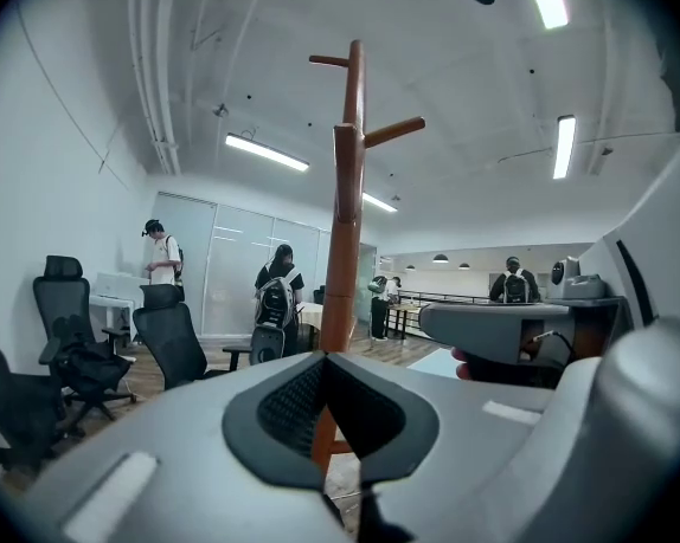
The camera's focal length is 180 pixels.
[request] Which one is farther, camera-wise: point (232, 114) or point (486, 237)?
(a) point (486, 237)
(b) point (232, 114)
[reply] (a) point (486, 237)
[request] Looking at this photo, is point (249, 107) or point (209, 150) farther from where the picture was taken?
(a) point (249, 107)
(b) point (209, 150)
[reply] (b) point (209, 150)
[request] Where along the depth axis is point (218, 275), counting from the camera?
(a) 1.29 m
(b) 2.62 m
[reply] (b) 2.62 m
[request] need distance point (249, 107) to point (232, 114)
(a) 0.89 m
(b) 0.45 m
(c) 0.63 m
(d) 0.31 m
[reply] (d) 0.31 m
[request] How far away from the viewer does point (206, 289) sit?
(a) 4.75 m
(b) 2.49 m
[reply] (b) 2.49 m
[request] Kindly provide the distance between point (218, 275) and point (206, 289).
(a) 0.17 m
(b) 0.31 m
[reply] (b) 0.31 m
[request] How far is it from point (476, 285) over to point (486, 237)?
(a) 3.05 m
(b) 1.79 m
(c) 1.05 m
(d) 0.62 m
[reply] (b) 1.79 m
